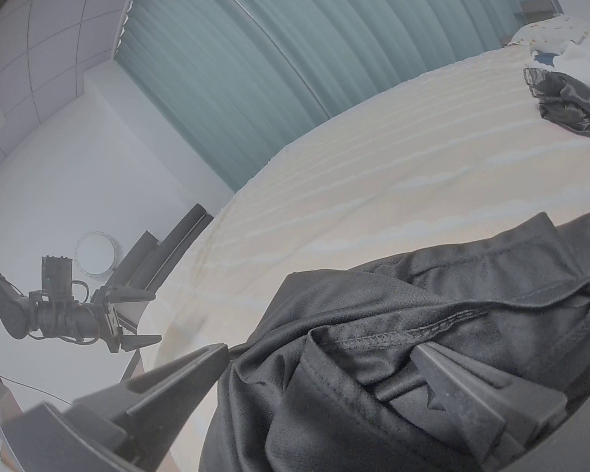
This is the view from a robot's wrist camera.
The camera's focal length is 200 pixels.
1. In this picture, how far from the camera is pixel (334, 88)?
1.234 m
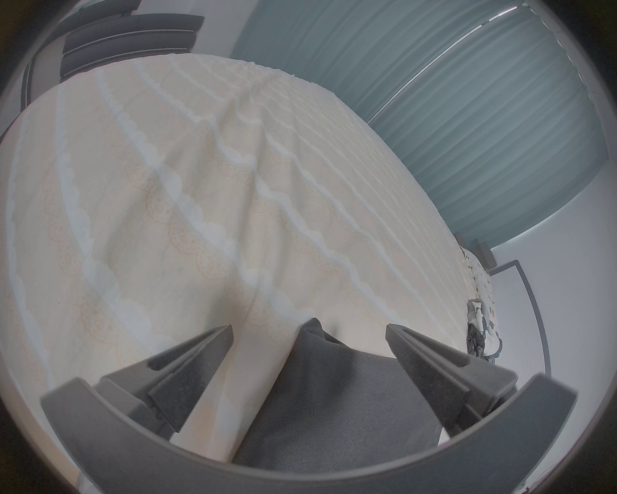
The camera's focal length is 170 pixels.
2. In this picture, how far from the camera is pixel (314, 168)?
0.227 m
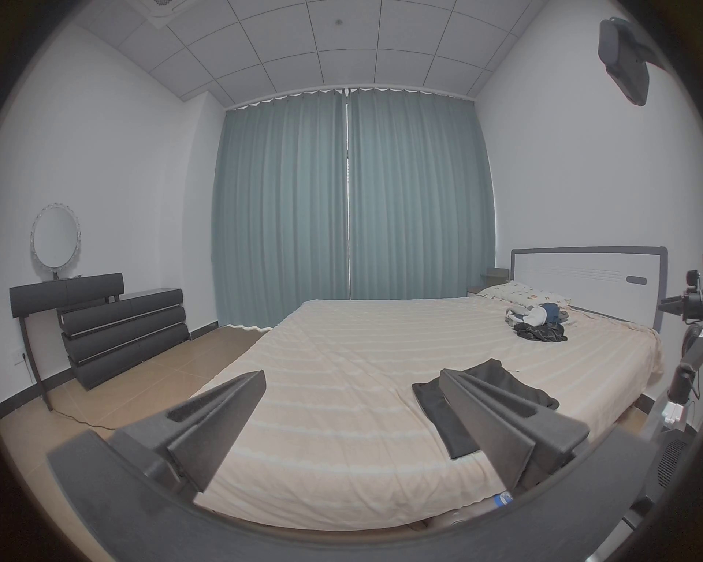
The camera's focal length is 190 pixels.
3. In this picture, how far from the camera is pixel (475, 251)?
1.903 m
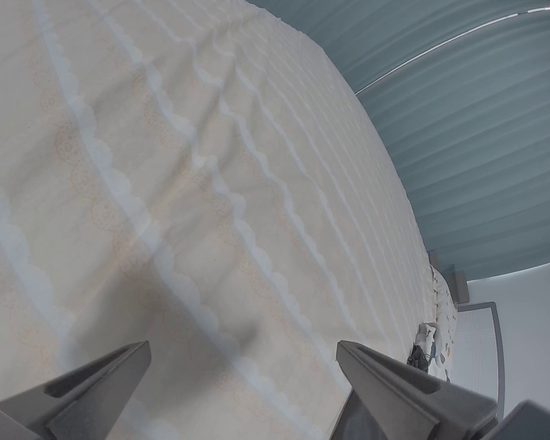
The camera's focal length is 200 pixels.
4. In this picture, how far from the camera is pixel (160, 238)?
0.122 m
